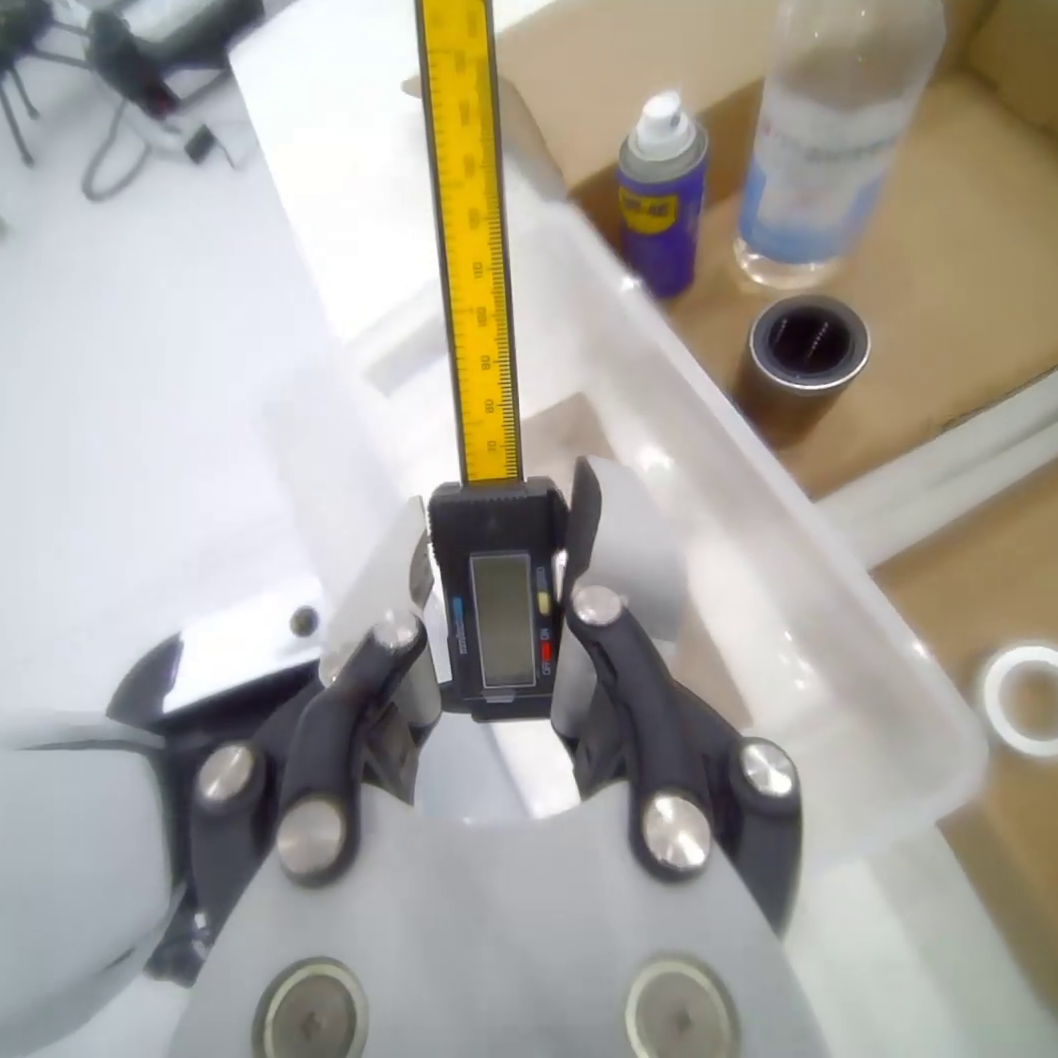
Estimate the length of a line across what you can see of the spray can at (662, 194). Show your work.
Physical size ≈ 4.4 cm
Endpoints: (618, 190), (703, 198)
Apparent size = √((703 − 618)² + (198 − 190)²) = 85 px
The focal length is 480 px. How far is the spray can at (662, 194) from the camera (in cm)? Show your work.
Distance = focal length × physical size ÷ apparent size = 480 × 4.4 ÷ 85 = 24.8 cm
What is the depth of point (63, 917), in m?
0.29
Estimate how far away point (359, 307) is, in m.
0.39
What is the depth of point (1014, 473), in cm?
23.2
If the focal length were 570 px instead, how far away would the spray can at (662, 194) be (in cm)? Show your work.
Distance = focal length × physical size ÷ apparent size = 570 × 4.4 ÷ 85 = 29.5 cm
